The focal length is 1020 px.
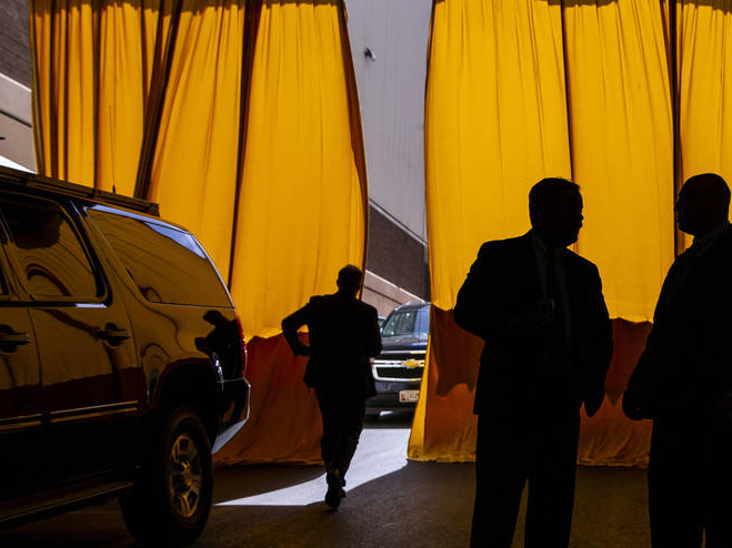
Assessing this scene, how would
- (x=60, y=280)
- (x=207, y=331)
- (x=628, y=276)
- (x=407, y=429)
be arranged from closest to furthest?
(x=60, y=280) → (x=207, y=331) → (x=628, y=276) → (x=407, y=429)

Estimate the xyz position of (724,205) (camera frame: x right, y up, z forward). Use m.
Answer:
(1.56, 0.30, 4.35)

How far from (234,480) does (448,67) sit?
466 centimetres

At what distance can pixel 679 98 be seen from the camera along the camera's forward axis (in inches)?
401

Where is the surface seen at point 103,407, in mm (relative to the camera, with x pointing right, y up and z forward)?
(-1348, -691, 5313)

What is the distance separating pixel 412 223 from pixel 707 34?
88.5ft

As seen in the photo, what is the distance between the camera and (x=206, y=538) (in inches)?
254

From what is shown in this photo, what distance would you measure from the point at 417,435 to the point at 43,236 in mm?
5735

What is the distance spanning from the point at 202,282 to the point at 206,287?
2.0 inches

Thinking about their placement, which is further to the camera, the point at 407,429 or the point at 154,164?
the point at 407,429

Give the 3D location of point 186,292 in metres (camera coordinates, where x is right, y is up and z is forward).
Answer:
(-1.15, -0.12, 6.61)

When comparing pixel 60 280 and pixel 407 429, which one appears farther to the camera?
pixel 407 429

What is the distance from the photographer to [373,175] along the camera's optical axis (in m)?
29.7

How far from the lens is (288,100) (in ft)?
34.9

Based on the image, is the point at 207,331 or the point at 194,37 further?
the point at 194,37

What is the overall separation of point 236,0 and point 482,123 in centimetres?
291

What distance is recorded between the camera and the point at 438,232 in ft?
33.8

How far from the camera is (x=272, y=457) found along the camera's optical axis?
10.2 metres

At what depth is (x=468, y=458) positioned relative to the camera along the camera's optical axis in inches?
397

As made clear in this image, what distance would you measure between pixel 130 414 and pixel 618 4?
7.04 meters

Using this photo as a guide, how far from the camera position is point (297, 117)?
418 inches

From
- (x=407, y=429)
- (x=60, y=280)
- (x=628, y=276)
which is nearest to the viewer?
(x=60, y=280)

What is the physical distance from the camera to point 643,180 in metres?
10.0
